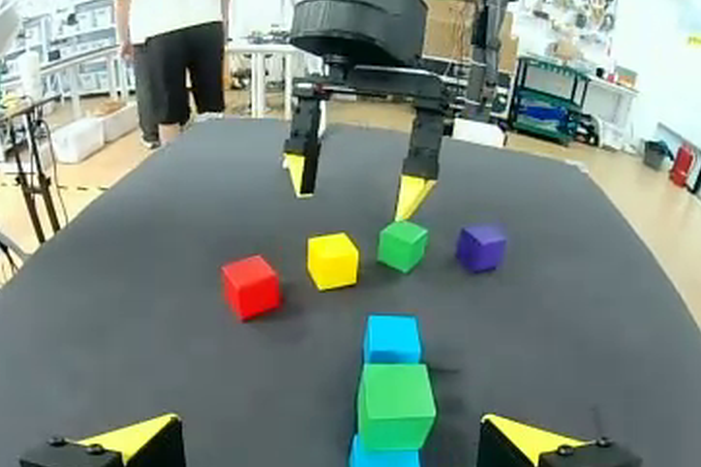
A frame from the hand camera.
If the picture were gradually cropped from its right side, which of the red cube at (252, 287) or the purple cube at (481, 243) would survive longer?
the red cube
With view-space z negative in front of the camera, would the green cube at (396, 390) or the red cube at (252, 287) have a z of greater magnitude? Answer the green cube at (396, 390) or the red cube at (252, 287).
the red cube
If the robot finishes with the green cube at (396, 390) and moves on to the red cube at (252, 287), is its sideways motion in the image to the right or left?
left
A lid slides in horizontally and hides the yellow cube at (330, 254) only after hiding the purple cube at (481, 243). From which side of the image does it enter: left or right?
right
